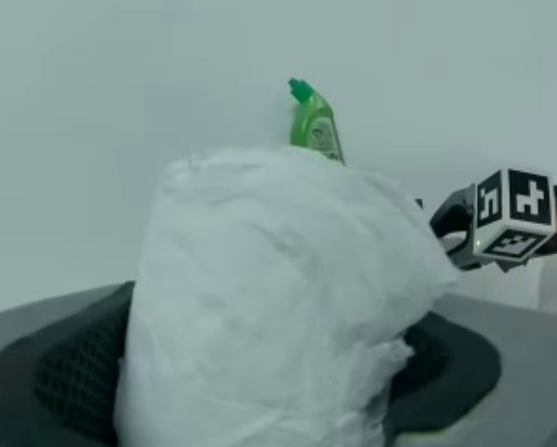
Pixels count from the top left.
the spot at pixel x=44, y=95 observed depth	36.0 cm
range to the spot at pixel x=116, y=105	39.1 cm
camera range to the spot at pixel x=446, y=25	54.7 cm
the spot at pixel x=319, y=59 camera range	46.9 cm
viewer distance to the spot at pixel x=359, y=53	48.7 cm
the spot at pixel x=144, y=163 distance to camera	40.4 cm
